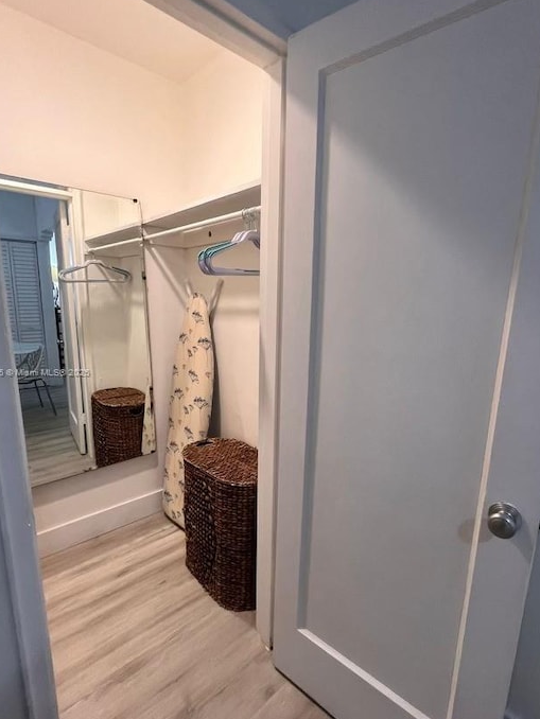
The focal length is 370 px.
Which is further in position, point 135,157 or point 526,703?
point 135,157

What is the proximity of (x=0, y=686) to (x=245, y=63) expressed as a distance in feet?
7.94

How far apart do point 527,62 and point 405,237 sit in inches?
14.7

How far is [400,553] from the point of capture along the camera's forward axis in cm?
100

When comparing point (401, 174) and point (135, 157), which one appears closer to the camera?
point (401, 174)

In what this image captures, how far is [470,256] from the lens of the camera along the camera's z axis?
81 centimetres

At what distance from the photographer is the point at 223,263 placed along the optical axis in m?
2.04

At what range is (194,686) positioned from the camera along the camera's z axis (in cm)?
137

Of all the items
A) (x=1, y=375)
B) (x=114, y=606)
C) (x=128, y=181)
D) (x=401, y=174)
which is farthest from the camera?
(x=128, y=181)

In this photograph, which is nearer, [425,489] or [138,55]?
[425,489]

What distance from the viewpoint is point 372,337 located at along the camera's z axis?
1.00 meters

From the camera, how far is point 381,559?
1.05 metres

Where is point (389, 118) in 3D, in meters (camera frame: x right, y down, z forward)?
(0.30, -0.58, 0.91)

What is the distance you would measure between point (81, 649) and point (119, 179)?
225 cm

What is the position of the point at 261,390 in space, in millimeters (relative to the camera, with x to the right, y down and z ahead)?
(-26, 119, 1359)

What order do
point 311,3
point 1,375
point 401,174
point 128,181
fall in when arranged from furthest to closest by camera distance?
point 128,181, point 311,3, point 401,174, point 1,375

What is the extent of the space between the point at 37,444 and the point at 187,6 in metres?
1.94

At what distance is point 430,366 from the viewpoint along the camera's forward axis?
89 centimetres

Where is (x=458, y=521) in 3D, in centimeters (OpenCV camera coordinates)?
(47, 40, 88)

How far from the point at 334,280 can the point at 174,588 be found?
67.1 inches

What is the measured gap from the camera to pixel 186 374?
2.23m

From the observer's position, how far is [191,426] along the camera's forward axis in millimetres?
2170

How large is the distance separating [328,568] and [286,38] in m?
1.61
